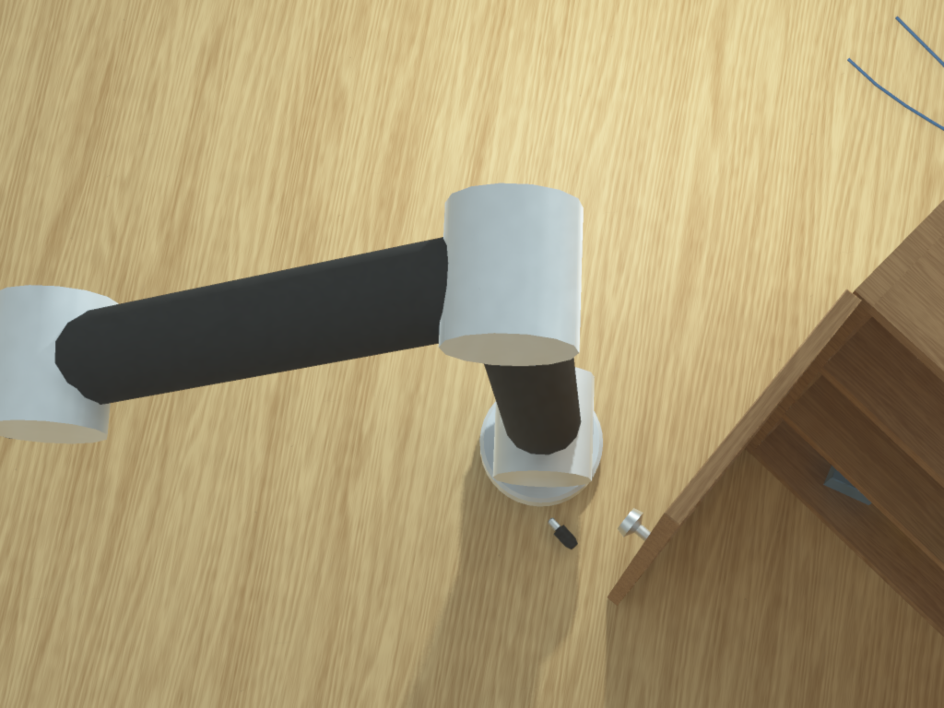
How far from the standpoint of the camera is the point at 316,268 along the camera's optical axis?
132.2 centimetres

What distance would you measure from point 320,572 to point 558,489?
268 mm

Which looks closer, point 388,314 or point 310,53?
point 388,314

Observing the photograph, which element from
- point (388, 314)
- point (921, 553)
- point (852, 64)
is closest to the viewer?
point (388, 314)

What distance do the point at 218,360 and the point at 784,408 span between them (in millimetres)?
605

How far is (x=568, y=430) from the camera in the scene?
171.0cm

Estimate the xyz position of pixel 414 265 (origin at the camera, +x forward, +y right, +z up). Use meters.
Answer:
(1.276, -0.041, 0.063)

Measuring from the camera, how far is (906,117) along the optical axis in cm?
201.7

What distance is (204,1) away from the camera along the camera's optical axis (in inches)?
80.90

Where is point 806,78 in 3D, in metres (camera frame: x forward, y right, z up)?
(2.028, 0.379, 0.312)

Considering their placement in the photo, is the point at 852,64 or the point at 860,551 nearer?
the point at 860,551

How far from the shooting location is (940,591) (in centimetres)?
187.6

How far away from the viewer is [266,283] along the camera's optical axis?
1.33 m

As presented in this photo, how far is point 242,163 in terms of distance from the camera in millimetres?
2009

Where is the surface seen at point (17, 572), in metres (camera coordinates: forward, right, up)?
(1.905, -0.484, -0.232)

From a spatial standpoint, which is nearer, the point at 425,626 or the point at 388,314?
the point at 388,314

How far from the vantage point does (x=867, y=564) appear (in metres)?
1.90

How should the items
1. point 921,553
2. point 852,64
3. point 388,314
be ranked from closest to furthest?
point 388,314, point 921,553, point 852,64

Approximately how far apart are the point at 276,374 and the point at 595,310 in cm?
35.7

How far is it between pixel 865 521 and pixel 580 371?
35.9 cm

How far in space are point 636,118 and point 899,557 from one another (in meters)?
0.56

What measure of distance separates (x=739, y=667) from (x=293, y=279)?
791 mm

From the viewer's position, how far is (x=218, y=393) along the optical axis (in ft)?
6.39
